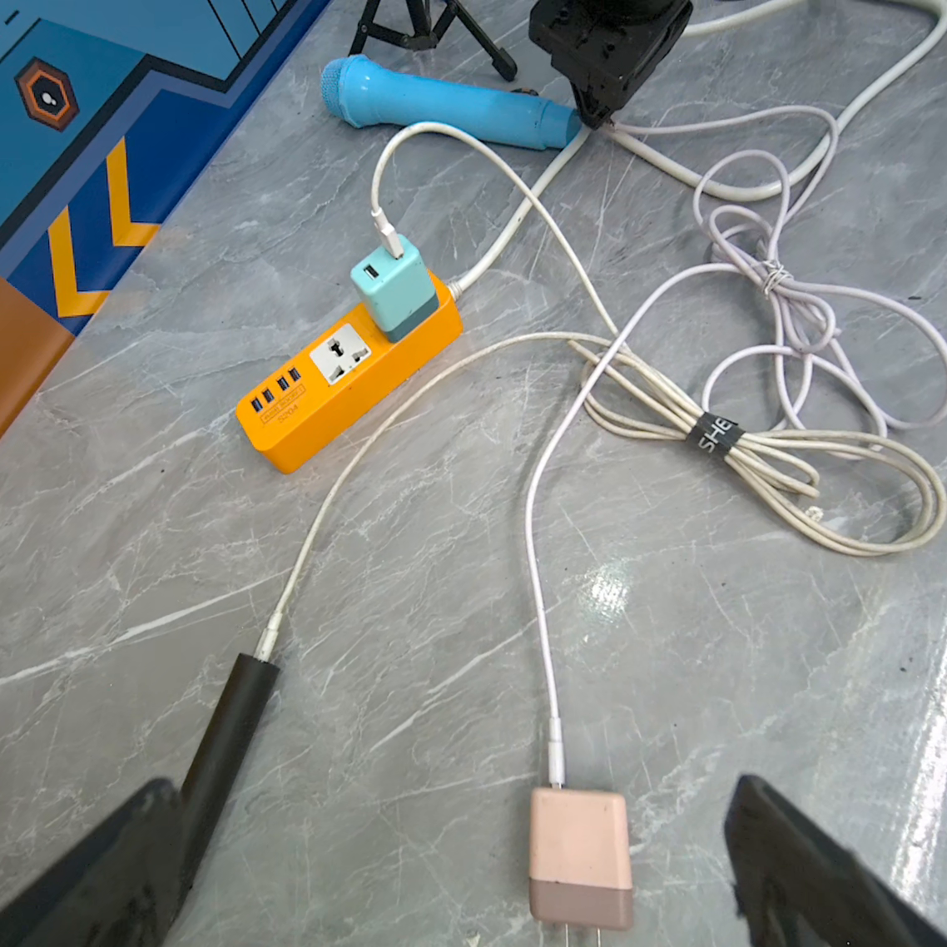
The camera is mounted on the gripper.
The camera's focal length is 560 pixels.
I'm about to grab the teal adapter located at 394,290. How wide is it (cm)?
4.2
What's the z-distance of the teal adapter located at 394,290 from the camera (cm)?
32.8
which one closer to camera, the pink adapter located at 577,854 or the orange power strip?
pink adapter
